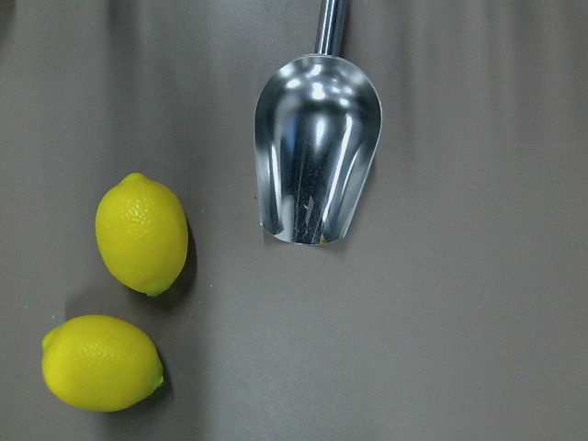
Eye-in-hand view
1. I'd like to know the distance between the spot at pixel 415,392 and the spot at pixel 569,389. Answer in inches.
Around 5.4 inches.
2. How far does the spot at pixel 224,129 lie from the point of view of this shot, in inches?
Its depth is about 14.3 inches.
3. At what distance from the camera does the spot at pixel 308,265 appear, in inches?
It's roughly 14.5 inches from the lens.
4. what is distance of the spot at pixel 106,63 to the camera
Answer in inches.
14.1 inches from the camera.
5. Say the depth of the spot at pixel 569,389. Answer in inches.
Its depth is about 14.8 inches.
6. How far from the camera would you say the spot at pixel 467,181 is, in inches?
Close to 14.5 inches.
